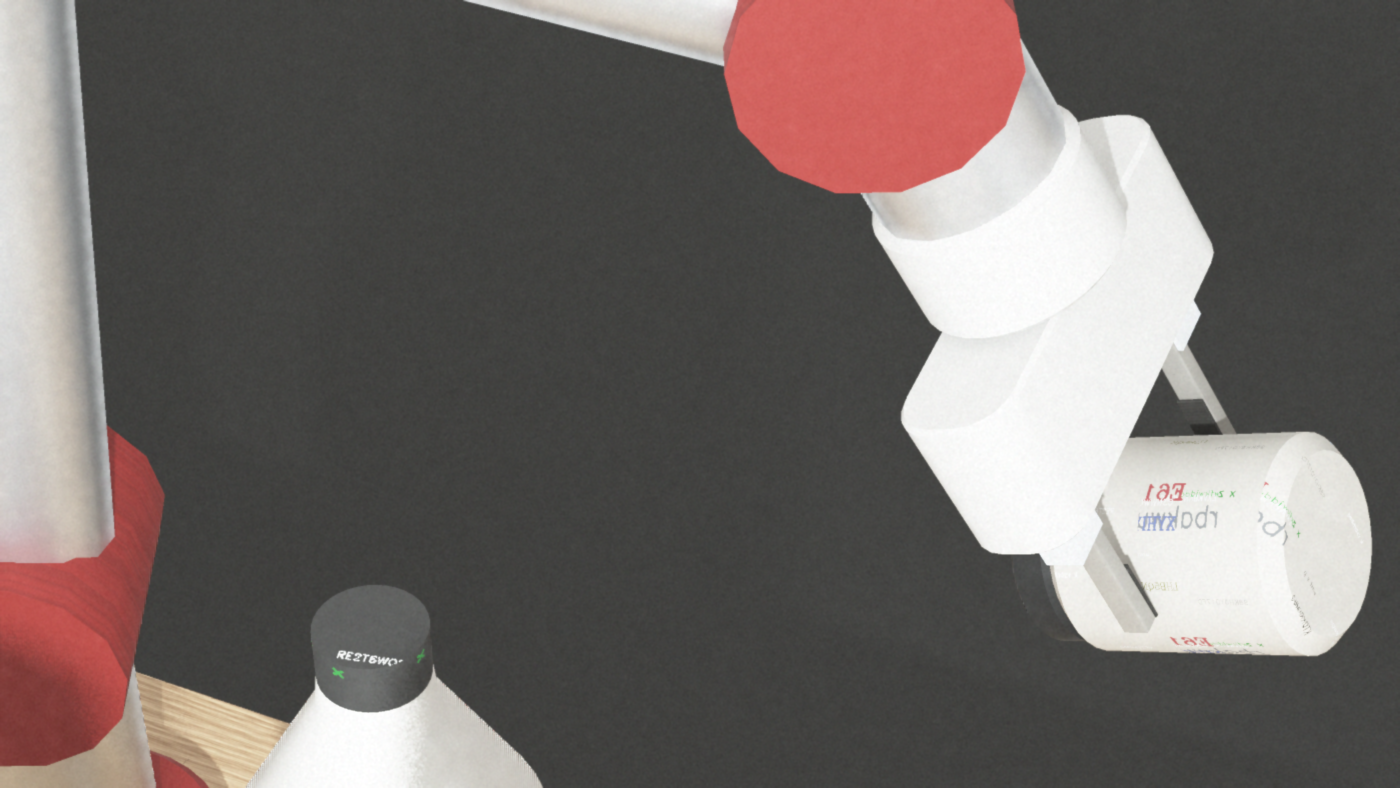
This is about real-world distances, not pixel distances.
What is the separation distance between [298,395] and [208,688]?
332mm

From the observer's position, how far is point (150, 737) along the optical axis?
104.8 cm

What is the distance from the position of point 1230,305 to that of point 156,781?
4.784ft

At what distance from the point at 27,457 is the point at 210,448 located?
4.314ft

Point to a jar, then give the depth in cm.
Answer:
(1220,548), 82.5 cm

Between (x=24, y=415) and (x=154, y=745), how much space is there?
288 millimetres

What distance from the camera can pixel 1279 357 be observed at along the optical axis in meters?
2.209

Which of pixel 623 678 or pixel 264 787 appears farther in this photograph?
pixel 623 678

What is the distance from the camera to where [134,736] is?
91.1cm

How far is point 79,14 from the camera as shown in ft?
8.526

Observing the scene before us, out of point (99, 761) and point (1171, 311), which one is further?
point (99, 761)

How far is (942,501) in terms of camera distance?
2.065 meters

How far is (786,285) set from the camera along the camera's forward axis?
2276 millimetres

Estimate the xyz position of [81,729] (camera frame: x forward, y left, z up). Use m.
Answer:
(0.855, 0.202, -0.110)

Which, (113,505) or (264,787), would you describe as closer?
(264,787)

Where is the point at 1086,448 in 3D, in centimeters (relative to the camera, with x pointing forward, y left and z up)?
(78.9, -11.7, -1.6)

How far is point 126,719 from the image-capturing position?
2.955 feet

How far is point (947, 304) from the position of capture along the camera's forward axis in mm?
781
